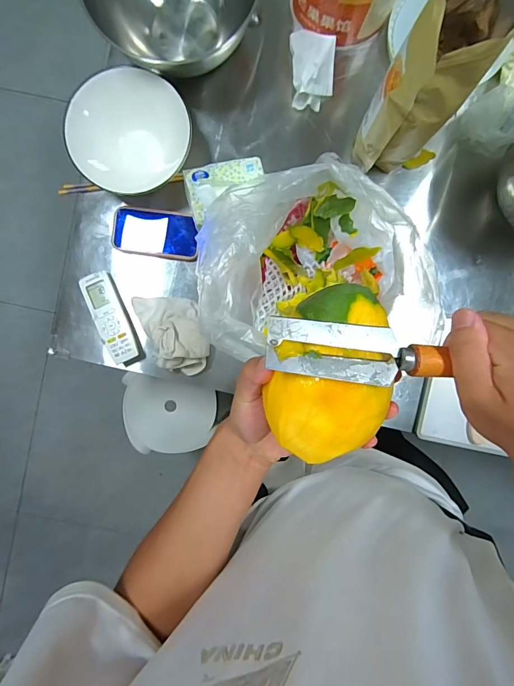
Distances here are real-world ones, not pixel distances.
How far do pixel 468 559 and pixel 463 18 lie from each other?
0.652 m

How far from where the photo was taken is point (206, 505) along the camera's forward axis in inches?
13.81

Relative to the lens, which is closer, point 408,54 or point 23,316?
point 408,54

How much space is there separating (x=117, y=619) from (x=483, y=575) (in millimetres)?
333

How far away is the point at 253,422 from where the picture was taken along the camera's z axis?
322 mm

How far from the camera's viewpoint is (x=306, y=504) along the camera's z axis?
40.9 cm

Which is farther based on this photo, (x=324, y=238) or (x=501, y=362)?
(x=324, y=238)

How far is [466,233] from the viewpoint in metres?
0.748

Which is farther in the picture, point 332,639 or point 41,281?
point 41,281

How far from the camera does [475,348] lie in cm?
24.2

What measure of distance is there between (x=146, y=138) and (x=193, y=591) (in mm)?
652

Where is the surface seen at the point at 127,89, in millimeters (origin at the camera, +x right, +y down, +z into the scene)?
(-200, -393, 578)

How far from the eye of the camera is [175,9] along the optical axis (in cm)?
64.4

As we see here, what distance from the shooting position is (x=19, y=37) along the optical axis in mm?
1485

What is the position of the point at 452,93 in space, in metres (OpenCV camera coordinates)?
(0.239, -0.304, 0.456)

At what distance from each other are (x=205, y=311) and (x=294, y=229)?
20.7 centimetres

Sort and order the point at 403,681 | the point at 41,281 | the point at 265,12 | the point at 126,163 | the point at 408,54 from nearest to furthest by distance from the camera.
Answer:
1. the point at 403,681
2. the point at 408,54
3. the point at 126,163
4. the point at 265,12
5. the point at 41,281

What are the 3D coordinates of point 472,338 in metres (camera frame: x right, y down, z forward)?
(0.140, -0.003, 0.243)

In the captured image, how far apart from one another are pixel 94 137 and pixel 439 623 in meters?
0.735

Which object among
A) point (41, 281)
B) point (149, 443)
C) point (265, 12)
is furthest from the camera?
point (41, 281)

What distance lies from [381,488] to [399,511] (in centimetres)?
4.4

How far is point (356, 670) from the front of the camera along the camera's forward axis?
219mm

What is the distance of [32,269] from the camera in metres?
1.581
